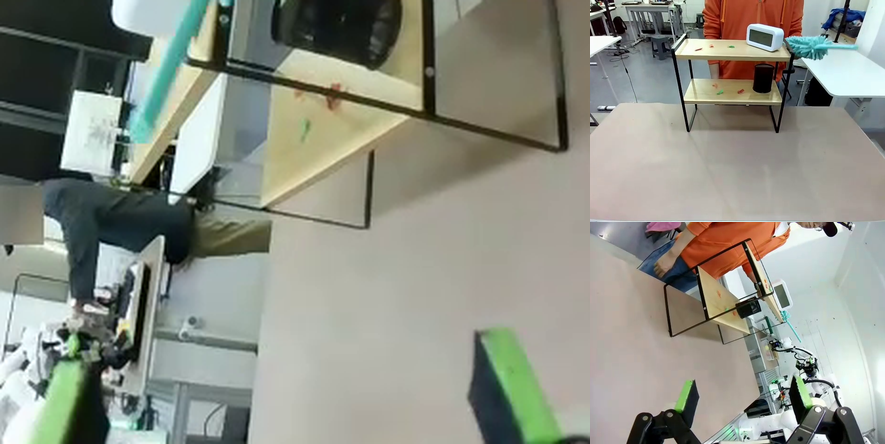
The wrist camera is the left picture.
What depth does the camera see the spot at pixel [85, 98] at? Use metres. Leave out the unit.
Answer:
4.750
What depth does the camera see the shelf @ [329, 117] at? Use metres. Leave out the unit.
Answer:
0.729
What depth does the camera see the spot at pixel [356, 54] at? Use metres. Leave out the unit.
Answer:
0.622
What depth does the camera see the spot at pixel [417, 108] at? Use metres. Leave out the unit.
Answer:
0.558
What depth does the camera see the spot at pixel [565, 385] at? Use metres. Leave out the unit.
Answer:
0.559
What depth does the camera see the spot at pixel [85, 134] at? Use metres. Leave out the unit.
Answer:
4.696
